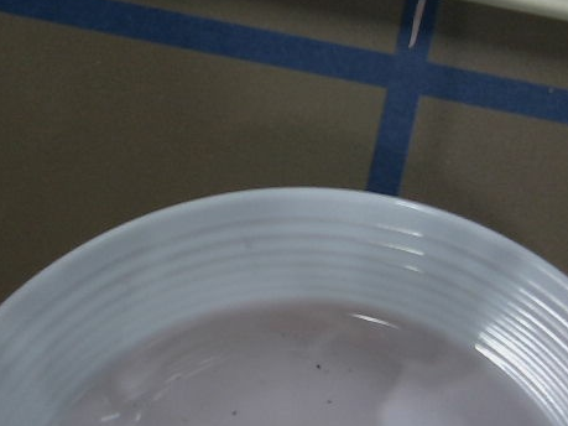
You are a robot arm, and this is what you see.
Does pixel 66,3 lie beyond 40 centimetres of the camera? No
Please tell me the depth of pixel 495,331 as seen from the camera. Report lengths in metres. 0.15 metres
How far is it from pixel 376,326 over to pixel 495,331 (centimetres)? 3 centimetres
